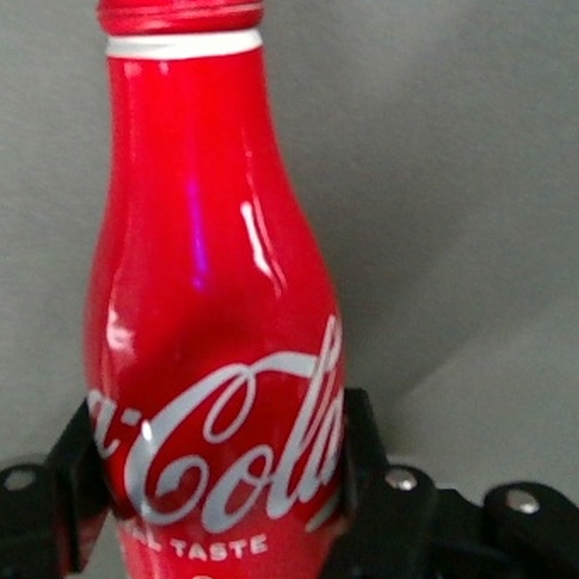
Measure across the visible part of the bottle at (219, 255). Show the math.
Real size ≈ 4.0 cm
Opposite edges: (96, 255), (321, 255)
Apparent size = 321 − 96 = 225 px
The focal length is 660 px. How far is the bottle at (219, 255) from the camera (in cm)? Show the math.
Depth = focal length × real size / apparent size = 660 × 4.0 / 225 = 11.7 cm
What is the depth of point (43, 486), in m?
0.105
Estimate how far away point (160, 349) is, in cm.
10.9
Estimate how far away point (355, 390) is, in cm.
14.4
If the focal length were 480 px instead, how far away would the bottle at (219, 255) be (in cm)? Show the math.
Depth = focal length × real size / apparent size = 480 × 4.0 / 225 = 8.5 cm
